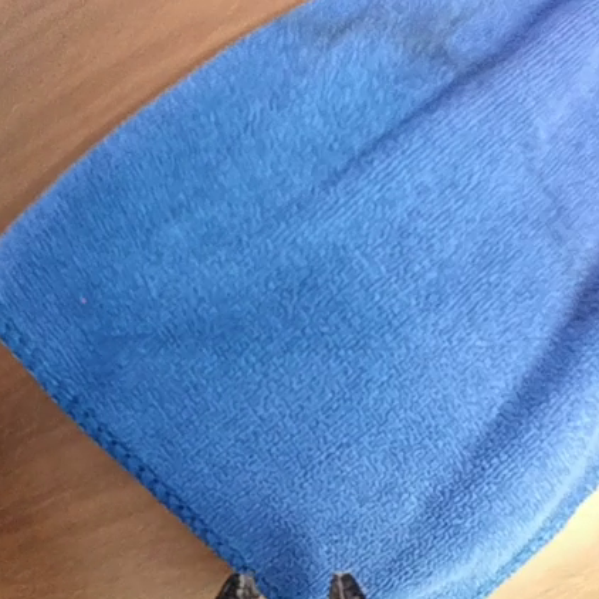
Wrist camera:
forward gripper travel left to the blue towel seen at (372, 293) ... 3.5 cm.
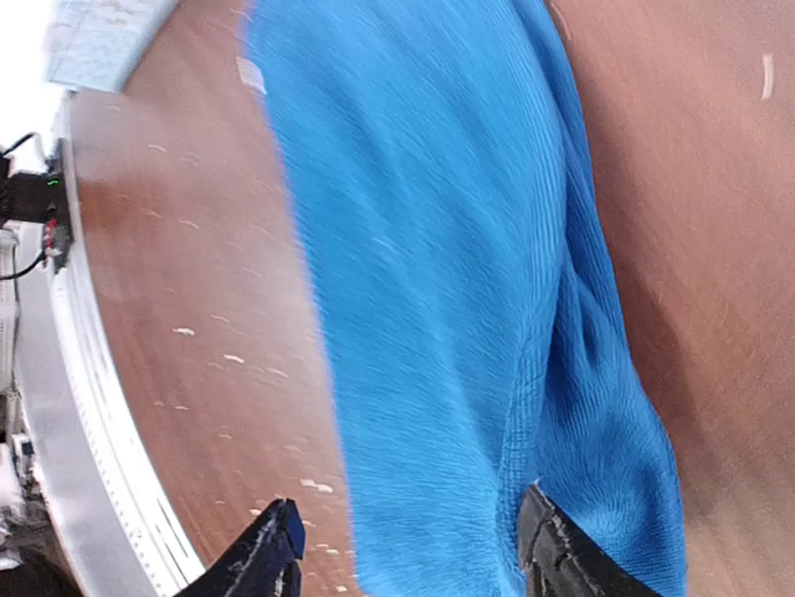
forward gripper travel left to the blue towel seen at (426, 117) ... 10.5 cm.
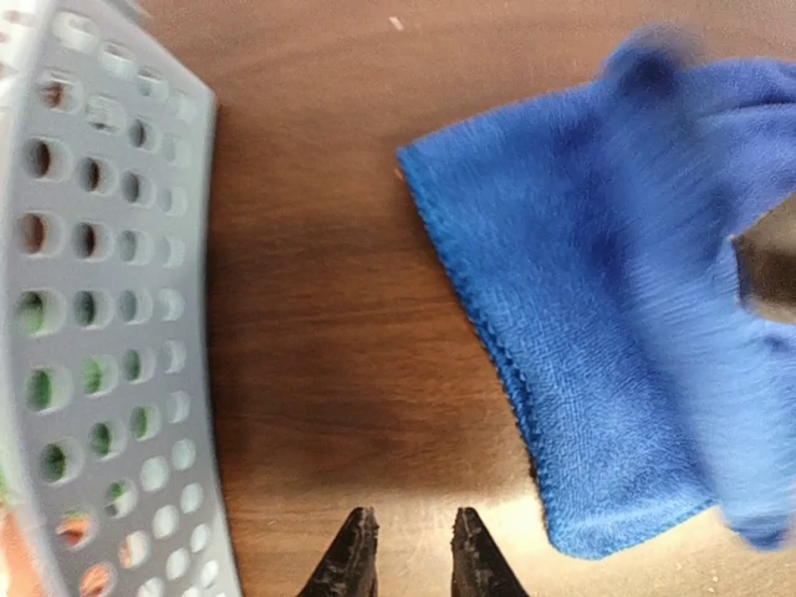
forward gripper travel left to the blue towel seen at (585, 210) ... 5.1 cm.
